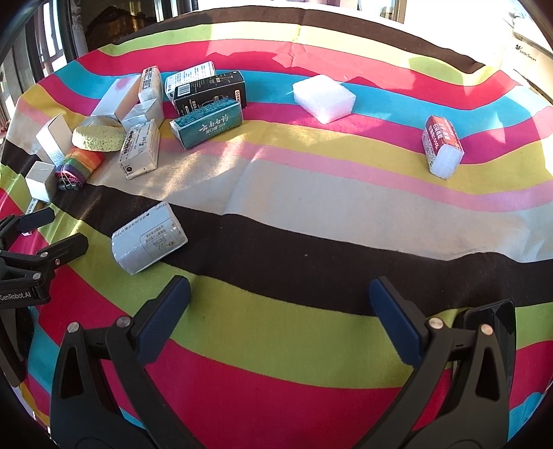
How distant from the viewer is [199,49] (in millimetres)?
255

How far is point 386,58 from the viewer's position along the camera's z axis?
0.739 feet

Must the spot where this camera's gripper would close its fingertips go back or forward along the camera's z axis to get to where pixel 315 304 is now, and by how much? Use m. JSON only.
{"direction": "back", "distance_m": 0.023}

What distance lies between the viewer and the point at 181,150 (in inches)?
7.35

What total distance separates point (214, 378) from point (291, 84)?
310 millimetres

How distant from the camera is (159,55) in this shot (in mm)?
261

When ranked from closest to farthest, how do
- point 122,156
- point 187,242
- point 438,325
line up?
point 438,325
point 187,242
point 122,156

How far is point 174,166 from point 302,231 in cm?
13.0

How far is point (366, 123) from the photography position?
21.2cm

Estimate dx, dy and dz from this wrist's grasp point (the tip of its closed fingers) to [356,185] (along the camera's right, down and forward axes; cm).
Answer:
(5.9, -6.1, 2.8)

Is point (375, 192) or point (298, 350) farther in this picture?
point (375, 192)

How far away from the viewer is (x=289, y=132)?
20.0cm

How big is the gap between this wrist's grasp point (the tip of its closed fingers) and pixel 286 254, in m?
0.01

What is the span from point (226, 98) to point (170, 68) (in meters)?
0.20

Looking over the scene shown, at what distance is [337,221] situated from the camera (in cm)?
13.8

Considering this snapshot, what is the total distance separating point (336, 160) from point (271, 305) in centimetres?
12.9

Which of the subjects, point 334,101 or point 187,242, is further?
point 334,101

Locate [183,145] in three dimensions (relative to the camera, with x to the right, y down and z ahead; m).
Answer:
(-0.091, -0.067, 0.180)

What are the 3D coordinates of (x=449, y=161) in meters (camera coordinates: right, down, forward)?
(0.160, -0.052, 0.148)

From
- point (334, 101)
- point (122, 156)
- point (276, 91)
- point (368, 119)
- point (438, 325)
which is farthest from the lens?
point (276, 91)

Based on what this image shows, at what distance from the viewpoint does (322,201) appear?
148 millimetres

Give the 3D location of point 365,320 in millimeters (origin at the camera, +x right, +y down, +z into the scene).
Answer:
(47, 57, 99)

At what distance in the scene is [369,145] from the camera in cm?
18.9

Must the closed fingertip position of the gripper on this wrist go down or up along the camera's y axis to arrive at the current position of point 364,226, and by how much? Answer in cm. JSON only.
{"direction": "up", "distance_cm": 3.0}

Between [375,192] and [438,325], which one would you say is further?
[375,192]

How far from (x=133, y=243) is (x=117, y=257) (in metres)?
0.01

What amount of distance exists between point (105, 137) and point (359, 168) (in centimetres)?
26.4
